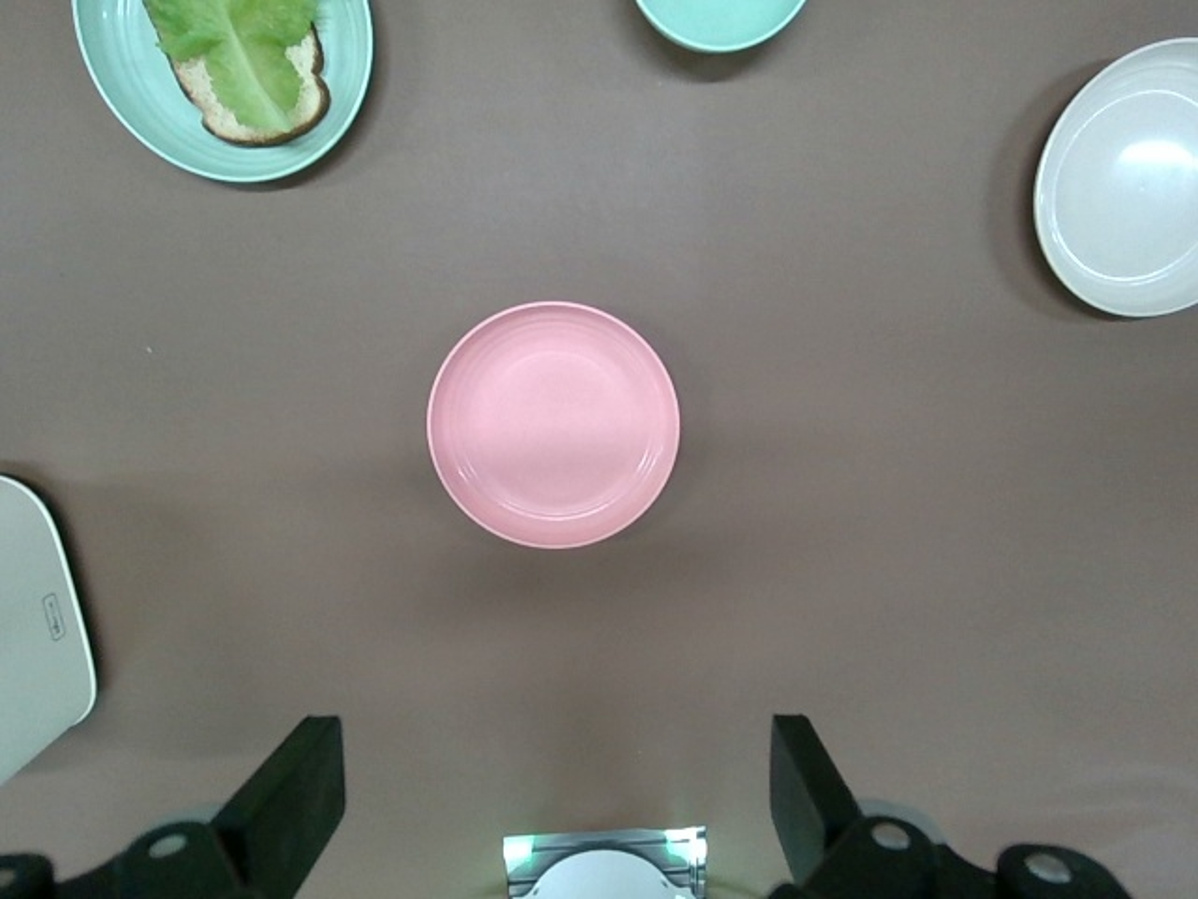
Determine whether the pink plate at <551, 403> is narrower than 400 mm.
yes

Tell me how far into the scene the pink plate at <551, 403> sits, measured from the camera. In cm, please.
approx. 58.7 cm

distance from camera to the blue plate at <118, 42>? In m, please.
approx. 0.504 m

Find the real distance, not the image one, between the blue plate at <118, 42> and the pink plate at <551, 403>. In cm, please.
approx. 39.5 cm

